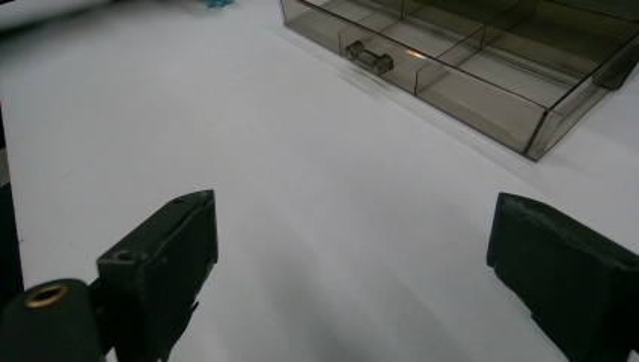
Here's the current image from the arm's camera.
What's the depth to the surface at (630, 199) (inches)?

approx. 5.6in

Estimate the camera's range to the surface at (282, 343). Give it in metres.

approx. 0.125m

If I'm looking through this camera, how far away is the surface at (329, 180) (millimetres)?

approx. 172mm

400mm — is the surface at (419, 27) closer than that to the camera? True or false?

true

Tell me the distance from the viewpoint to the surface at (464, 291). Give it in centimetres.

approx. 12.8cm

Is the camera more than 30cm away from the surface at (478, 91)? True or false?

false

